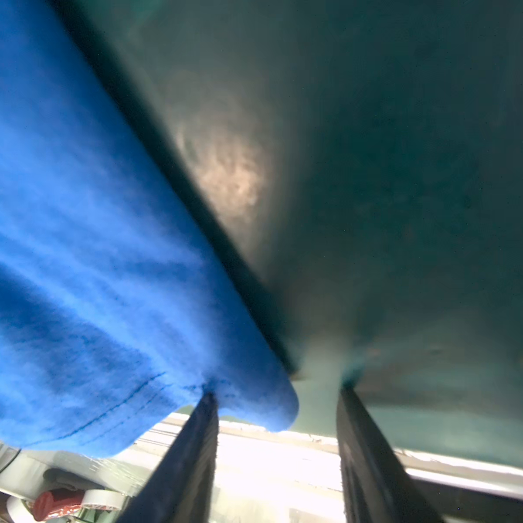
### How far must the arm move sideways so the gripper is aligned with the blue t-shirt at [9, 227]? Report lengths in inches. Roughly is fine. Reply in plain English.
The lateral move that lines the hand up with the blue t-shirt at [9, 227] is 2 in left.

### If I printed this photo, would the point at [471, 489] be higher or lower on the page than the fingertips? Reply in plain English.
In the photo, the point at [471, 489] appears lower than the fingertips.

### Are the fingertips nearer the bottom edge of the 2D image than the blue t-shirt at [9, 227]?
Yes.

